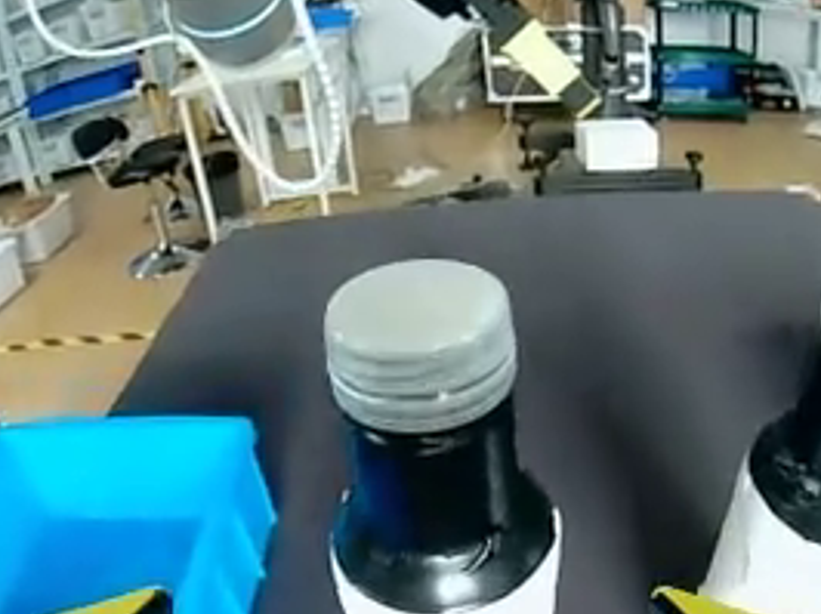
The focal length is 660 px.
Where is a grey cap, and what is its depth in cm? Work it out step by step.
Position in the image: (418, 331)
Edges: (325, 347), (513, 347)
Size in pixels = 513 - 325 = 188 px
Real size ≈ 3.7 cm
Depth = focal length · real size / size in pixels = 660 · 3.7 / 188 = 13.0 cm
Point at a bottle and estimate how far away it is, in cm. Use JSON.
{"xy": [445, 538], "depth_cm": 14.5}
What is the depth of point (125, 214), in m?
3.00
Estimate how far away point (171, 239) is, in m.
2.58
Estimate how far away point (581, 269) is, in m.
0.55
